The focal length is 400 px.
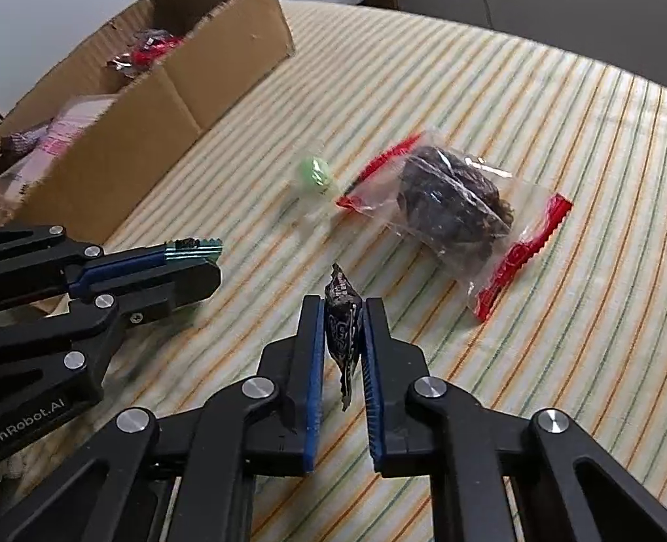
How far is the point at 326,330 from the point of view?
0.114 metres

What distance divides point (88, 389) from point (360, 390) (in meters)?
0.092

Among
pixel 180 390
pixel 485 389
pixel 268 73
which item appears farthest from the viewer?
pixel 268 73

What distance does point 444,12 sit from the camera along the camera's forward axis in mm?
558

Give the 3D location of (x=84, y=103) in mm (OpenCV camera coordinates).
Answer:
(-186, -116, 237)

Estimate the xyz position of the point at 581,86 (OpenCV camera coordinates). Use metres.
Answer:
(0.139, -0.096, 0.175)

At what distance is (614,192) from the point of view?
14.5 cm

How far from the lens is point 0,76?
0.255 metres

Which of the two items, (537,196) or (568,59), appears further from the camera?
(568,59)

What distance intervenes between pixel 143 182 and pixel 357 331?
0.171m

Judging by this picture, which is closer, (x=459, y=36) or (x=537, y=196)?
(x=537, y=196)

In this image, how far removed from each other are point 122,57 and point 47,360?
12.14 inches

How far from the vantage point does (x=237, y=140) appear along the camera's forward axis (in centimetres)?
22.7

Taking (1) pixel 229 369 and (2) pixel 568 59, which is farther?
(2) pixel 568 59

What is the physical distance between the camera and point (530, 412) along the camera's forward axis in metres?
0.121

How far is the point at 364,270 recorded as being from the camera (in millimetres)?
165

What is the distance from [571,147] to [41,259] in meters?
0.242

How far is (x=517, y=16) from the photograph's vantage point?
47.4 cm

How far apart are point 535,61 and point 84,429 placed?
1.030 feet

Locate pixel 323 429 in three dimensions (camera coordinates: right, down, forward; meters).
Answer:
(-0.004, 0.058, 0.138)

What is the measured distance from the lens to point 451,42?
220 millimetres

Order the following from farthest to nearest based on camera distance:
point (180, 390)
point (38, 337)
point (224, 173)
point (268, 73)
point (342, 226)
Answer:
point (268, 73) → point (224, 173) → point (342, 226) → point (180, 390) → point (38, 337)

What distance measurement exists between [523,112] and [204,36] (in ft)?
0.599
